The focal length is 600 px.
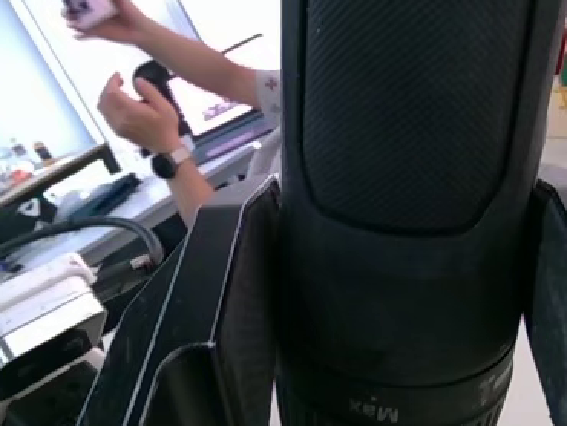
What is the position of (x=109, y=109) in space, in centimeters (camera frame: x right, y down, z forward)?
(-24.3, -14.7, 86.5)

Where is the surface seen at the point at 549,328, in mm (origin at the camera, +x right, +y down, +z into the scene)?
(33, 14, 72)

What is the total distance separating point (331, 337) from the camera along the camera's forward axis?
82mm

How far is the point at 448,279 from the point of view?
0.248 ft

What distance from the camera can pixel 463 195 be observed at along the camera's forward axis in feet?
0.23

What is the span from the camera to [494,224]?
0.07 metres

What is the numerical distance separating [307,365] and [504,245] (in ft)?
0.11

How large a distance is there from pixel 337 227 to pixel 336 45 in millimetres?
22

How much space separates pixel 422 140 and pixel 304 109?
14mm

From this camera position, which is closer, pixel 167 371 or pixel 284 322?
pixel 167 371

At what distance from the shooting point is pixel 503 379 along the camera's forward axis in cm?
8.7

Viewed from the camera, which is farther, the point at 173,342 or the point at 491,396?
the point at 491,396

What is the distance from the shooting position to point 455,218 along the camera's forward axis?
7.1 cm

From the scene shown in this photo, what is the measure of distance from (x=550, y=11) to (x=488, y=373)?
0.05 metres

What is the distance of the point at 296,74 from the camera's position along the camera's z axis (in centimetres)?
6.8

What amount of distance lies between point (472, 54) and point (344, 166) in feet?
0.06

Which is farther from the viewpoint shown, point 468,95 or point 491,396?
point 491,396

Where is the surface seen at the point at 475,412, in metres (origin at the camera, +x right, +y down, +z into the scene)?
(0.028, 0.029, 0.086)

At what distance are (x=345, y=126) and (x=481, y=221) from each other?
0.02 meters

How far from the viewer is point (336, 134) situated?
2.71 inches

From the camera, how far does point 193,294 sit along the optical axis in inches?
2.60
